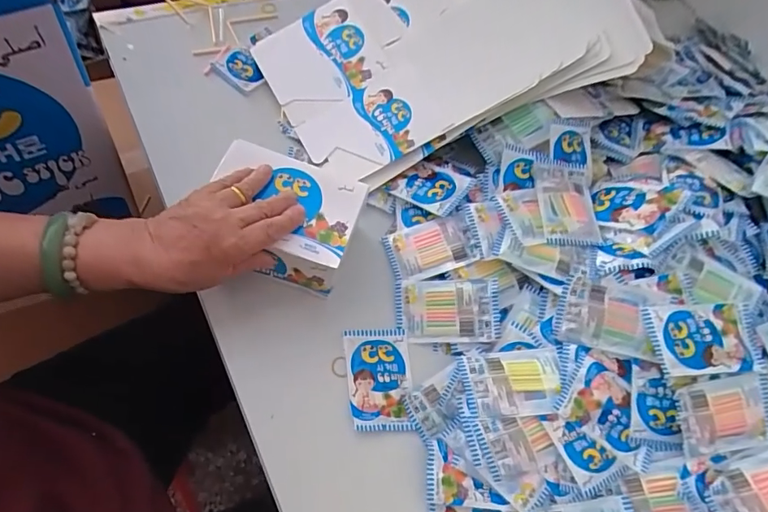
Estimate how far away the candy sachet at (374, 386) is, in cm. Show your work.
Endpoints: (374, 329), (383, 431)
Real span ≈ 9.9 cm
Span in pixels = √((383 - 374)² + (431 - 329)²) = 102 px
Focal length ≈ 470 px
Depth = focal length · real span / span in pixels = 470 · 9.9 / 102 = 45.6 cm
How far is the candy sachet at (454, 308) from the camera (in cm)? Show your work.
Endpoints: (396, 318), (499, 315)
Real span ≈ 10.6 cm
Span in pixels = √((499 - 396)² + (318 - 315)²) = 103 px
Depth = focal length · real span / span in pixels = 470 · 10.6 / 103 = 48.4 cm
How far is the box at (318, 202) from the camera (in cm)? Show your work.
Endpoints: (211, 179), (351, 234)
Real span ≈ 15.2 cm
Span in pixels = √((351 - 211)² + (234 - 179)²) = 150 px
Depth = focal length · real span / span in pixels = 470 · 15.2 / 150 = 47.6 cm
